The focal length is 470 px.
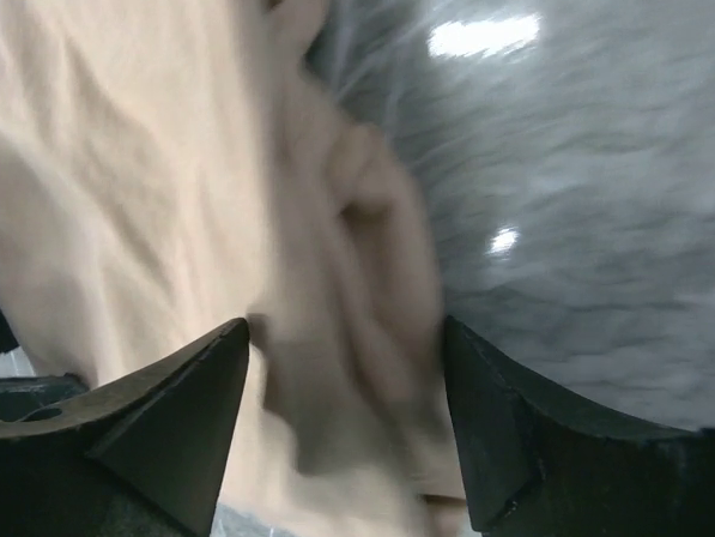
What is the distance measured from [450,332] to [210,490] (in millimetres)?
75

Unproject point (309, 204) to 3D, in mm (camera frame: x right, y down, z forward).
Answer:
(-12, -16, 116)

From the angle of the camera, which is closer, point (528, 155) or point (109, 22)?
point (528, 155)

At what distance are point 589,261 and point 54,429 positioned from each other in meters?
0.117

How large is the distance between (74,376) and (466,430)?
18.6 centimetres

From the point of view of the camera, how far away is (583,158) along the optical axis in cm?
11.2

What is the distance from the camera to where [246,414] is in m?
0.146

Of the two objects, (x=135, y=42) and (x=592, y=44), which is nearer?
(x=592, y=44)

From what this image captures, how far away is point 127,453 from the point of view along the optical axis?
0.244 ft

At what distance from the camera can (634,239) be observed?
0.367 ft

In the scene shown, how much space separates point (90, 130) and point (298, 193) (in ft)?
0.295

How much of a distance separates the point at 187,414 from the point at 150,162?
0.294 feet

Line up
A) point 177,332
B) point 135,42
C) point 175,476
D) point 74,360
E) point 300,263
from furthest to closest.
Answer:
point 74,360
point 177,332
point 135,42
point 300,263
point 175,476

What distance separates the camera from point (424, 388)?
5.48 inches

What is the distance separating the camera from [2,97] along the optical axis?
171 mm

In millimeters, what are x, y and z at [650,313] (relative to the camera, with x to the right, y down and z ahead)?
(73, 11, 116)

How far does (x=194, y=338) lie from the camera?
0.168 m

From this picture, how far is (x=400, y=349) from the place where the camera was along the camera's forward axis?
13.6 cm

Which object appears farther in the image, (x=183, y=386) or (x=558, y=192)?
(x=558, y=192)

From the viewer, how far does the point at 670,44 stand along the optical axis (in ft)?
0.313

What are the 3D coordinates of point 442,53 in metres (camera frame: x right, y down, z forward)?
(0.022, -0.055, 0.120)

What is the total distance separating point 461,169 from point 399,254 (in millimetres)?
29

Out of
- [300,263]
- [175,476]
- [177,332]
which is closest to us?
[175,476]
